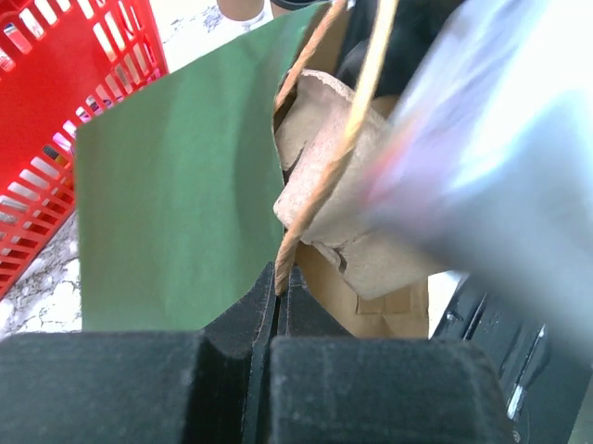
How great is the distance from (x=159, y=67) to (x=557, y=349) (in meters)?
0.548

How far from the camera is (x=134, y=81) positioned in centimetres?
40.1

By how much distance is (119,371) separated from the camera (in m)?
0.032

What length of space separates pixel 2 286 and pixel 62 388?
46.8 centimetres

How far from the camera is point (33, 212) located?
36.9 centimetres

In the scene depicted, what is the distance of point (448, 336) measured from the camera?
399 millimetres

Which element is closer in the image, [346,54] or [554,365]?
[346,54]

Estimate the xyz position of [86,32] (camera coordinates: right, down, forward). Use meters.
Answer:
(-0.183, -0.167, 0.310)

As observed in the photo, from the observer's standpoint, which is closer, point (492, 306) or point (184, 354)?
point (184, 354)

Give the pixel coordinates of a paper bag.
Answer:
[177,185]

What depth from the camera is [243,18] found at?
0.505 meters

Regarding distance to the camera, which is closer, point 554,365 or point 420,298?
point 420,298

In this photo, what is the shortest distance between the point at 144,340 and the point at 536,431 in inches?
18.21

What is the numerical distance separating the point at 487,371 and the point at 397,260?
101 mm

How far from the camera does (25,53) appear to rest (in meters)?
0.273

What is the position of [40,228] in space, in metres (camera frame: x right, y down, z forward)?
(-0.286, 0.003, 0.396)

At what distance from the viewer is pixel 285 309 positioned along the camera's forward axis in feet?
0.315

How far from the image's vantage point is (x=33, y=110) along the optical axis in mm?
306
